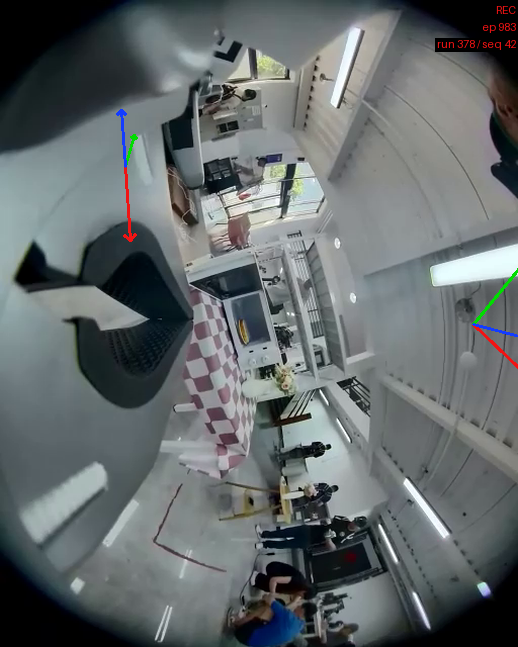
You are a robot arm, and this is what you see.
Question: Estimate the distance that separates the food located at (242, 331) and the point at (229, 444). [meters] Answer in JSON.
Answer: {"result_m": 0.59}

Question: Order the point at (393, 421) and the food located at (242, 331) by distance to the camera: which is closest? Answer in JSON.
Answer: {"result": "food located at (242, 331)"}

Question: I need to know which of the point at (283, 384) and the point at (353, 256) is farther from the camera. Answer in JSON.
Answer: {"result": "point at (353, 256)"}

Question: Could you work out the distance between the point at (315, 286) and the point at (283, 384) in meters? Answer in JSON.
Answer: {"result_m": 1.97}

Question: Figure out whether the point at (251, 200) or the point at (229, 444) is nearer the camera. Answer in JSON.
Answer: {"result": "point at (229, 444)"}

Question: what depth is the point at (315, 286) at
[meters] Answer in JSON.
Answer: {"result_m": 2.35}

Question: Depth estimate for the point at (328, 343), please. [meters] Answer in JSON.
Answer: {"result_m": 2.40}

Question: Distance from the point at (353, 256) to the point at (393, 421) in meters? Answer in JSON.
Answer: {"result_m": 3.19}

